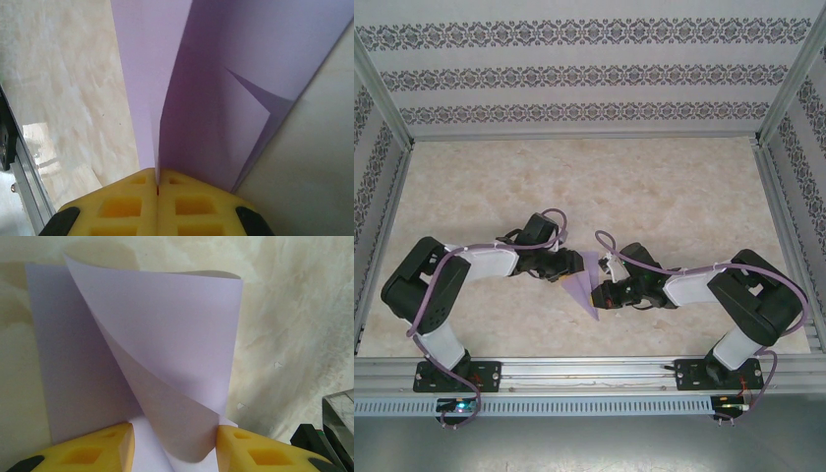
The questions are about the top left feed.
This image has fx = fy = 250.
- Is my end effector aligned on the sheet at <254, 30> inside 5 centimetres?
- No
